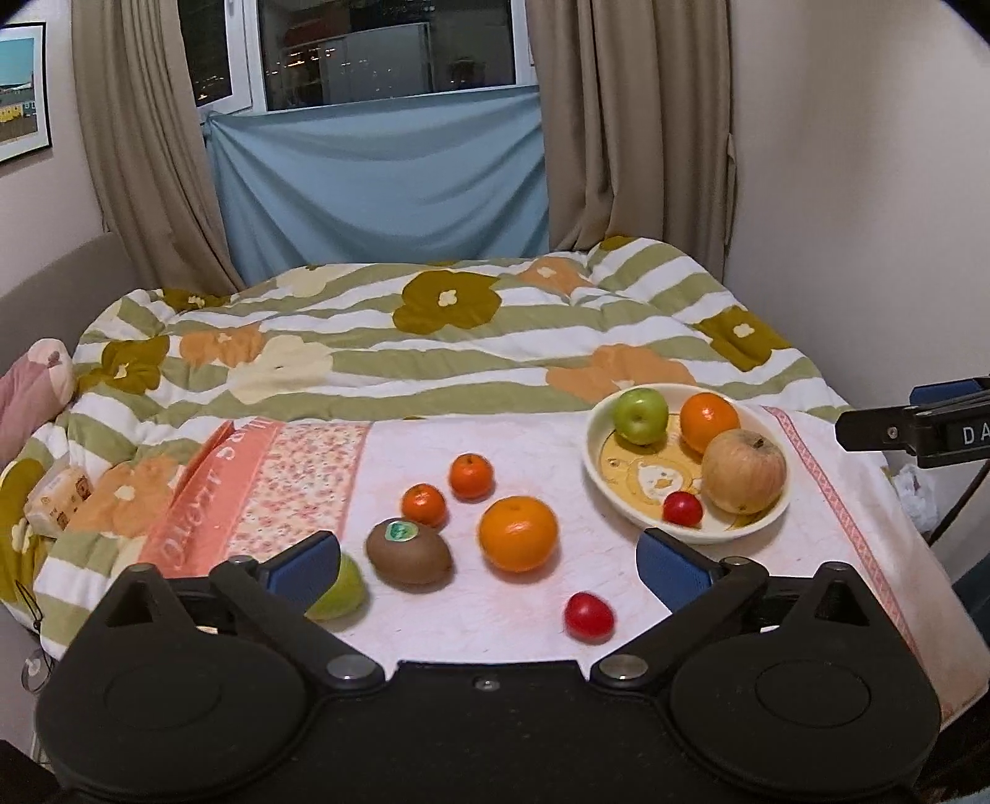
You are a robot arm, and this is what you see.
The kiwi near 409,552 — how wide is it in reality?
About 60 mm, judging by the image.
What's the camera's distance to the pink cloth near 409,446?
It's 452 mm away.
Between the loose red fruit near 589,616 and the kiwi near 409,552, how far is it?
Approximately 131 mm.
